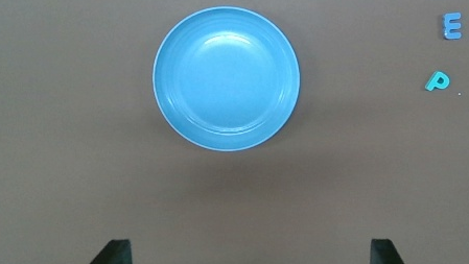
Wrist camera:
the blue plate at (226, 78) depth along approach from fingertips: 16.1 in
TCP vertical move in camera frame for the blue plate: up
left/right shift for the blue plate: left 2.5 in
